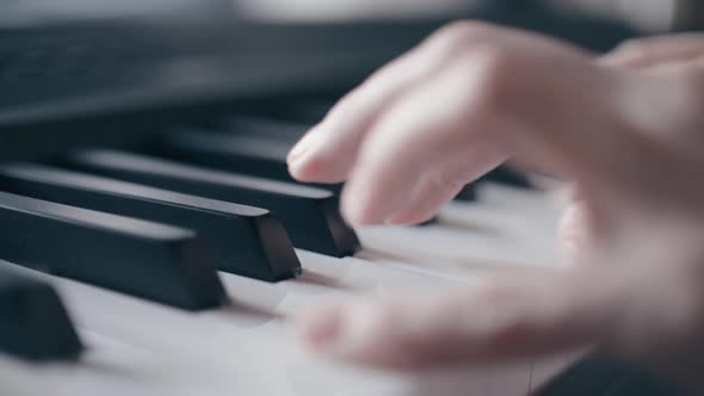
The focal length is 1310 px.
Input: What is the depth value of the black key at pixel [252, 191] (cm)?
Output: 26.1 cm
